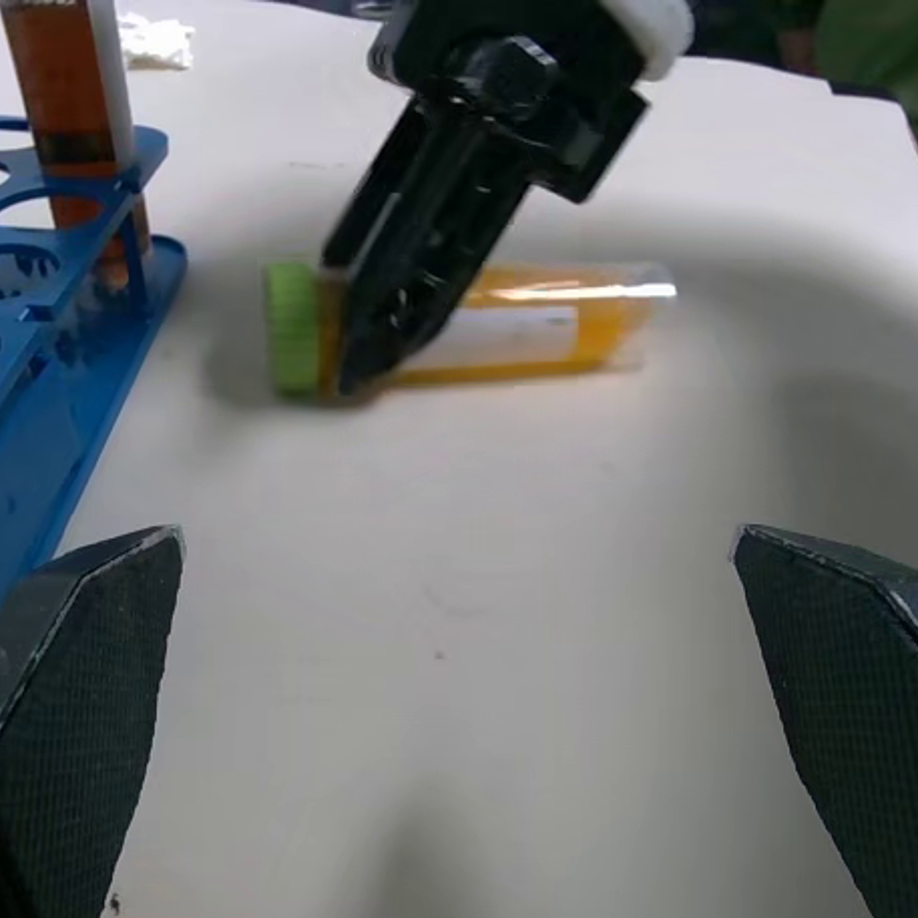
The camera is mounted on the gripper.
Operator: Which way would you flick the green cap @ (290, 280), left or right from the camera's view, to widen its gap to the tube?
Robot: right
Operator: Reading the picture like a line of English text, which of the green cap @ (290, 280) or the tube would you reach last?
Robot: the green cap
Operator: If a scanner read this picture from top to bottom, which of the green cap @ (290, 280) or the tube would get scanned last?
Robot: the green cap
